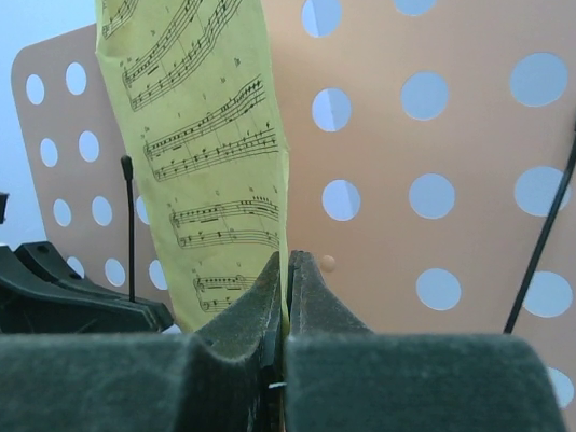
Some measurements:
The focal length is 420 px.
How far is the surface at (345,268) from the surface at (411,224) (cm)? Leave out the unit.
4.6
Report the depth value at the surface at (511,173). Use cm. Leave out the unit.
16.5
How far is the surface at (509,36) located from the surface at (142,41) (cm)? Leave out the unit.
15.3
Find the distance between the surface at (345,268) and the camera. Use cm. Leave out the unit.
22.3
How far is the surface at (248,310) from where the picture was taken (cm)? Leave out the unit.
9.4
